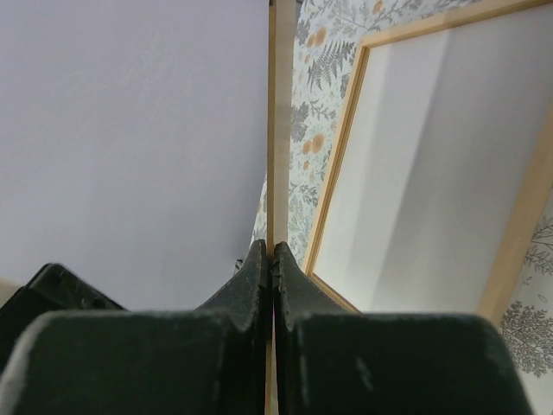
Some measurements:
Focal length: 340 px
pixel (51, 233) distance to camera	78 centimeters.
pixel (431, 164) distance to camera	43 centimeters.
pixel (410, 22) distance to camera	49 centimeters.
pixel (407, 265) distance to camera	44 centimeters.
